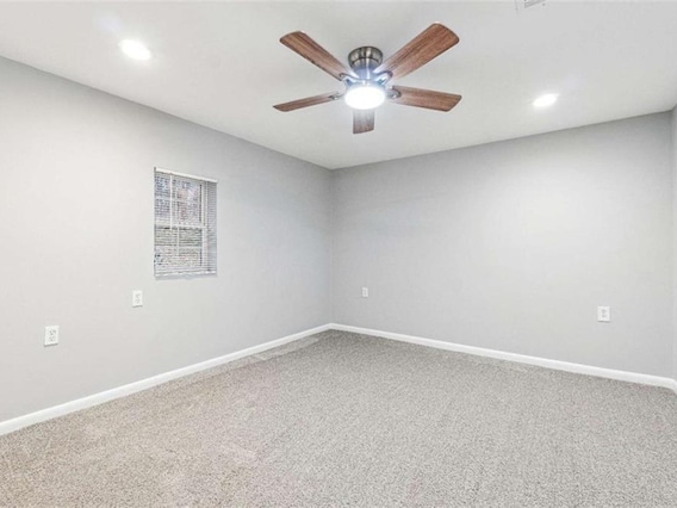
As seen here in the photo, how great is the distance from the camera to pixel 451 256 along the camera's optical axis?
4.06 m

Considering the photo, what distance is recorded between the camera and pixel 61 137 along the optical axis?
236 centimetres

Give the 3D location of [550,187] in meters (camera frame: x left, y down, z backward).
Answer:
(-2.07, -0.65, -3.47)

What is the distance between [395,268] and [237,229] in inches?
79.3

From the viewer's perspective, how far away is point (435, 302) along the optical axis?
4163 mm

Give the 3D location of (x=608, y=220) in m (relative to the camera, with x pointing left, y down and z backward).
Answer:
(-2.44, -0.31, -3.23)

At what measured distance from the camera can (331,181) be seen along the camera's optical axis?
197 inches

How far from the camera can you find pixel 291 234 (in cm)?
430

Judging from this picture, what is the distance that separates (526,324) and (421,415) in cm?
181

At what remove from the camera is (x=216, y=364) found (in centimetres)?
339

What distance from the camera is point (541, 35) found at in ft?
6.33

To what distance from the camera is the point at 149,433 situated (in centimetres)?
214

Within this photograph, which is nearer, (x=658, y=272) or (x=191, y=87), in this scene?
(x=191, y=87)

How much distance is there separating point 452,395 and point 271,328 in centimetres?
211

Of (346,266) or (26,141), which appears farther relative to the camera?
(346,266)

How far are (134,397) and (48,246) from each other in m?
1.27

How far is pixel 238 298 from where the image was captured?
3.64 m

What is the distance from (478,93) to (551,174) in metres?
1.39

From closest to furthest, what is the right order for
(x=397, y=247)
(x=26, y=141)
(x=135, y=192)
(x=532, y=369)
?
(x=26, y=141)
(x=135, y=192)
(x=532, y=369)
(x=397, y=247)

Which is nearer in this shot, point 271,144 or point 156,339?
point 156,339

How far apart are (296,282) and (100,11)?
3163 mm

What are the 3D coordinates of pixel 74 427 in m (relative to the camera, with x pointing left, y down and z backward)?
(1.69, 1.11, -2.19)

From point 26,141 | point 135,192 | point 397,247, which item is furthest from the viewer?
point 397,247
